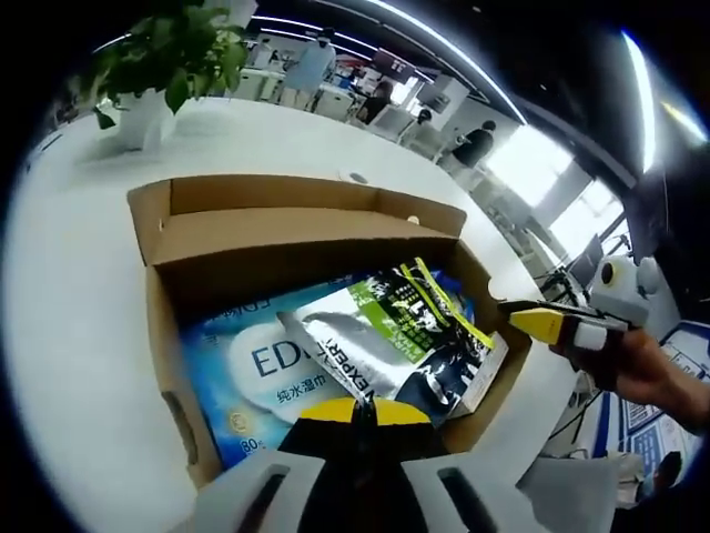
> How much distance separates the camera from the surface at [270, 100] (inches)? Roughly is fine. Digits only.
79
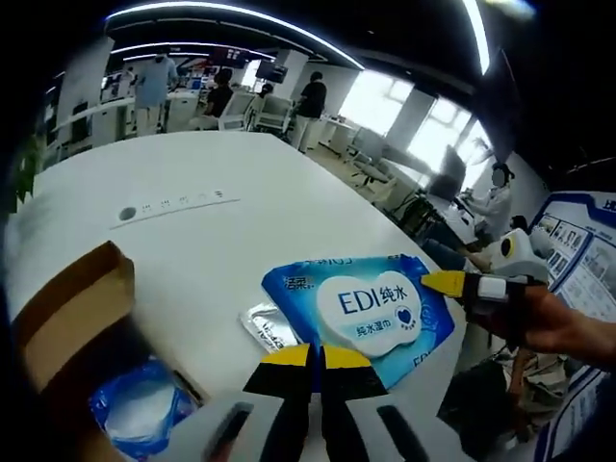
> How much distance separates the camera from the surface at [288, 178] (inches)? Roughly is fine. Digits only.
23
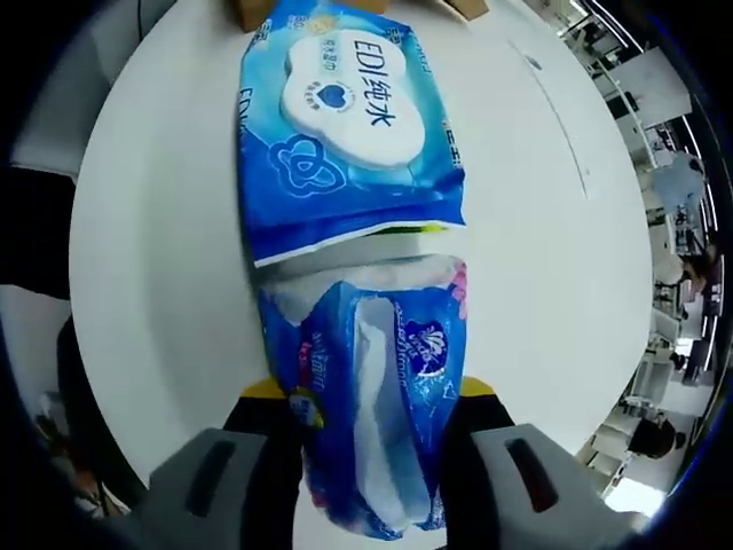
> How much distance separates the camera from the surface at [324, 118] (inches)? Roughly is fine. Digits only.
4
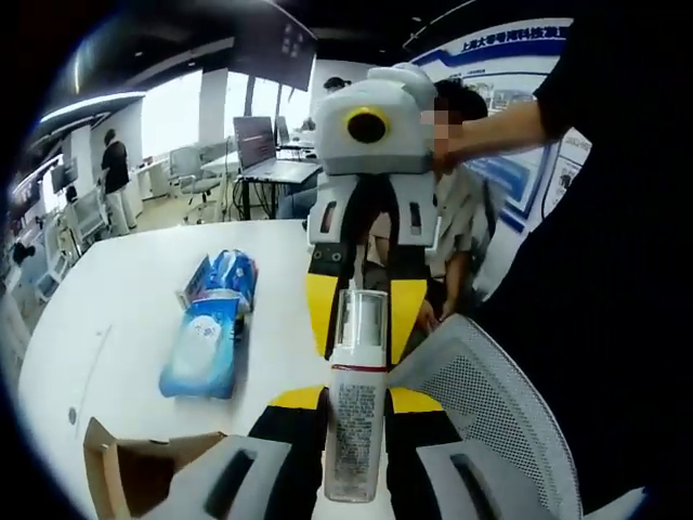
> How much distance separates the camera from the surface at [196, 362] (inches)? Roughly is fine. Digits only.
9
